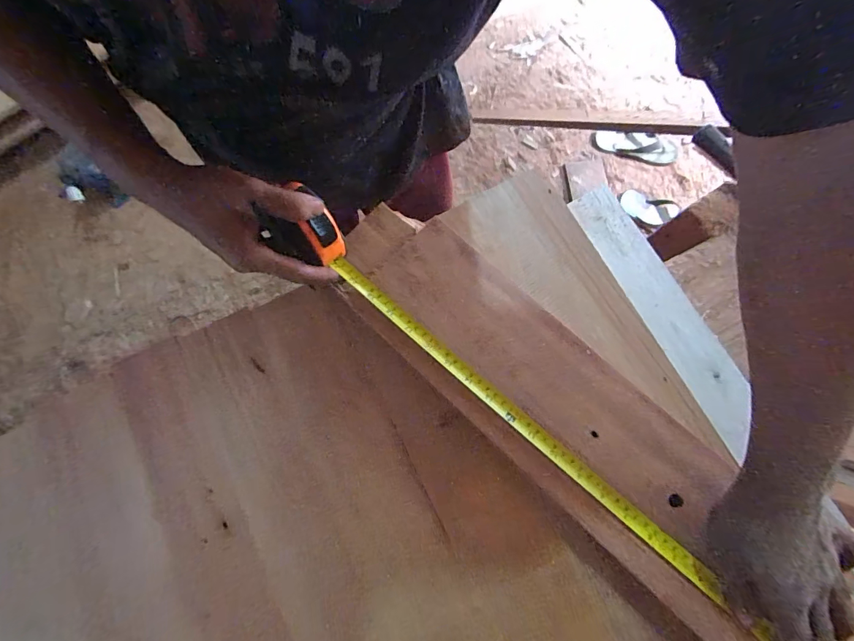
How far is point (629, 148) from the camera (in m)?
1.27
